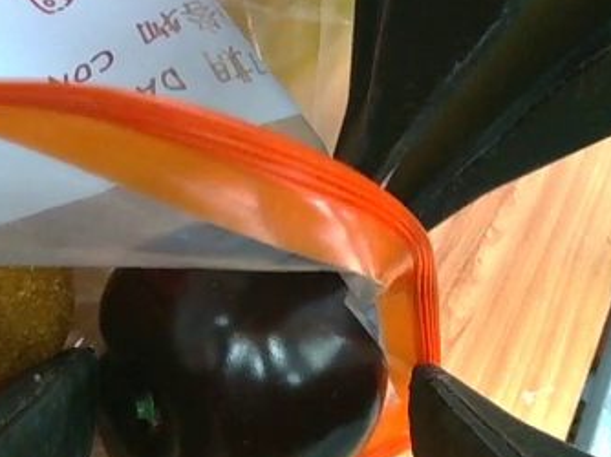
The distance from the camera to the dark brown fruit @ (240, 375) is 12 cm.
